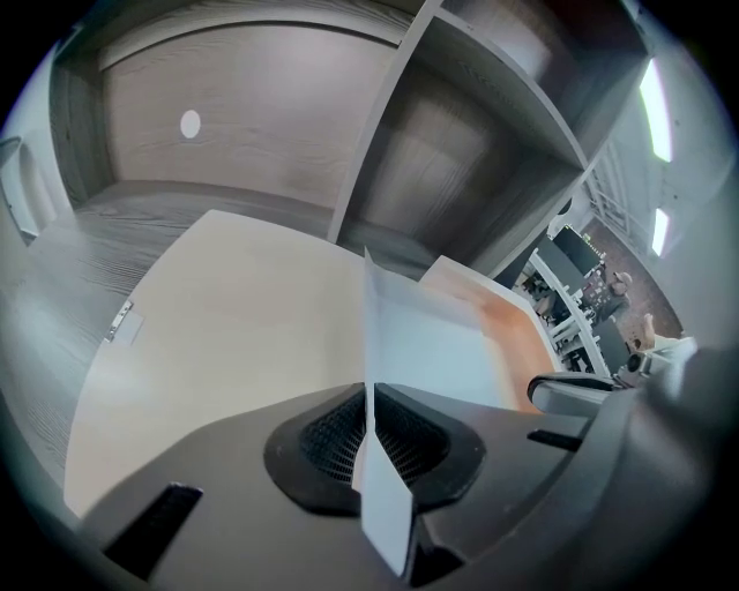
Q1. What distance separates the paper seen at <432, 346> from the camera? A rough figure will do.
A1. approximately 19cm

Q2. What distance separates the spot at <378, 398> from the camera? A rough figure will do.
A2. approximately 10cm

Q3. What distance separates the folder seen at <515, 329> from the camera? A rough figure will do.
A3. approximately 25cm

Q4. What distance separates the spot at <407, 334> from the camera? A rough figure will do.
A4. approximately 19cm

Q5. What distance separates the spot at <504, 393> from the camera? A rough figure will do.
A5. approximately 19cm

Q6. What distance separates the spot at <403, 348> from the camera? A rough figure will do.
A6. approximately 17cm

